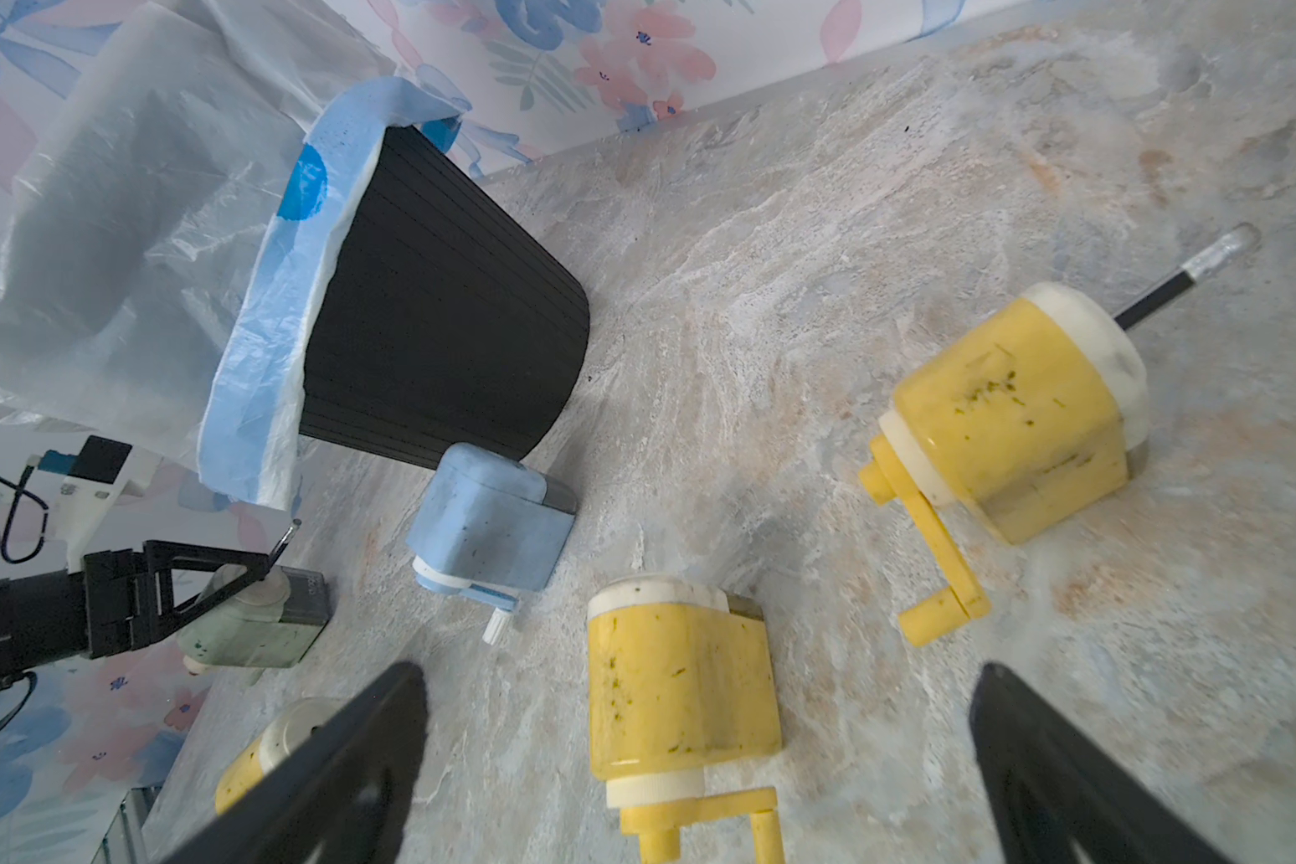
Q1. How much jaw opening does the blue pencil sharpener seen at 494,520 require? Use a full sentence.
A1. The blue pencil sharpener seen at 494,520 is roughly 0.085 m across.

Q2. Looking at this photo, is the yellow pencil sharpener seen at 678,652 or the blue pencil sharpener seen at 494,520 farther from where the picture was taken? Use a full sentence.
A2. Comparing how far the yellow pencil sharpener seen at 678,652 and the blue pencil sharpener seen at 494,520 are from the camera, the farther is the blue pencil sharpener.

